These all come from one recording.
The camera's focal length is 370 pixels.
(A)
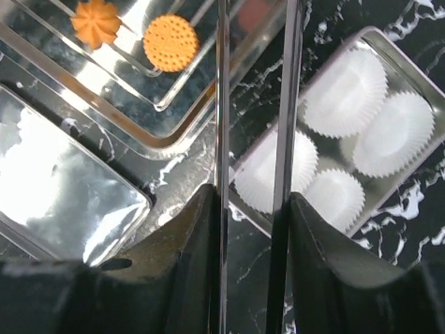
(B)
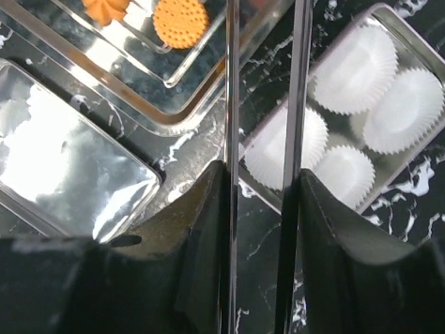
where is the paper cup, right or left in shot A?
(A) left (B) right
(B)

